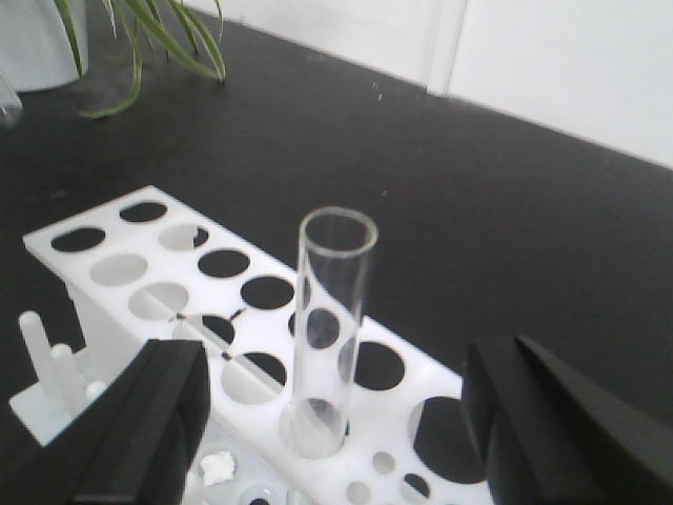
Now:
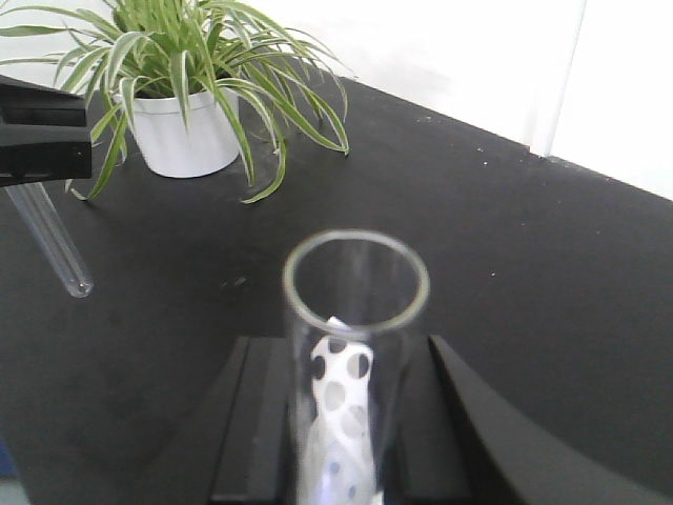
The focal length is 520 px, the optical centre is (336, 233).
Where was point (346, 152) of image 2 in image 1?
[222, 78]
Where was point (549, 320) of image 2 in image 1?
[445, 235]
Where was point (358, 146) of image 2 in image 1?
[239, 77]
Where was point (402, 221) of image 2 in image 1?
[281, 143]
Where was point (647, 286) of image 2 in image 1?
[552, 205]
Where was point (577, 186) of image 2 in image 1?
[477, 119]
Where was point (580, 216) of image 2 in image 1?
[480, 144]
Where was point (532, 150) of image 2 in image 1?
[431, 88]
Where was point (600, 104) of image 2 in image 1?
[500, 27]
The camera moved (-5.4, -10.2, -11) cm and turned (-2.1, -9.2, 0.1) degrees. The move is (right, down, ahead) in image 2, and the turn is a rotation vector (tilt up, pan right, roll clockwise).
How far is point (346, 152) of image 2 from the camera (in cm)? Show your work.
Match in image 1: (222, 78)
Lens distortion: small
Corrected for the turn = (222, 78) rotated by (2.1, 9.2, -0.1) degrees = (306, 61)
Disparity in y = 61 - 152 = -91 px
Pixels from centre = 61 - 233 = -172 px
Depth = (focal length × move down - pixels from centre × move ahead) / disparity = (520 × (-10.2) - (-172) × (-11)) / (-91) = (-5304 - 1892) / (-91) = -7196 / (-91) = 79.1 cm
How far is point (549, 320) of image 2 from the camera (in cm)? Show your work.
Match in image 1: (445, 235)
Lens distortion: small
Corrected for the turn = (445, 235) rotated by (2.1, 9.2, -0.1) degrees = (536, 215)
Disparity in y = 215 - 320 = -105 px
Pixels from centre = 215 - 233 = -18 px
Depth = (focal length × move down - pixels from centre × move ahead) / disparity = (520 × (-10.2) - (-18) × (-11)) / (-105) = (-5304 - 198) / (-105) = -5502 / (-105) = 52.4 cm
